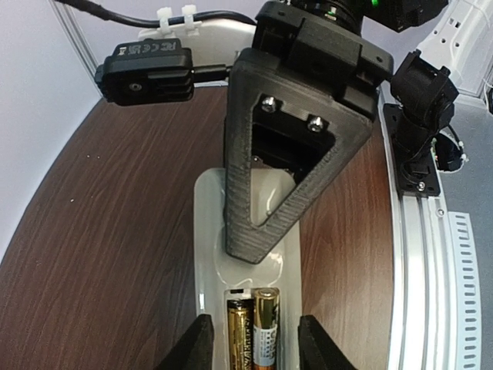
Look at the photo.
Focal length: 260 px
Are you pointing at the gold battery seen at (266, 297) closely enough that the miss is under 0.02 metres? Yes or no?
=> Yes
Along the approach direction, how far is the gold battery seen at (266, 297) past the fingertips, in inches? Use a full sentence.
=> To be level with the gold battery seen at (266, 297), the gripper must still advance 0.5 inches.
